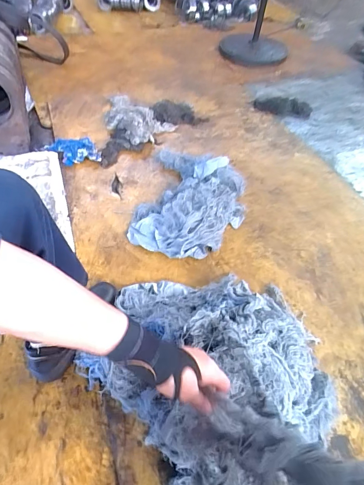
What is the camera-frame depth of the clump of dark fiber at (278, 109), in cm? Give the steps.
Edge pixels: (252, 102), (312, 111)
Physical size parallel to the image plane ~ 28.2 cm
Apparent size = sqrt((312 - 252)**2 + (111 - 102)**2) = 61 px
Focal length ~ 330 px
Distance from the camera = focal length * physical size / apparent size = 330 * 28.2 / 61 = 152.6 cm
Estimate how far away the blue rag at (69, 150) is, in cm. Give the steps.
Edge pixels: (43, 149), (96, 147)
Physical size parallel to the image plane ~ 20.2 cm
Apparent size = sqrt((96 - 43)**2 + (149 - 147)**2) = 53 px
Distance from the camera = focal length * physical size / apparent size = 330 * 20.2 / 53 = 125.8 cm
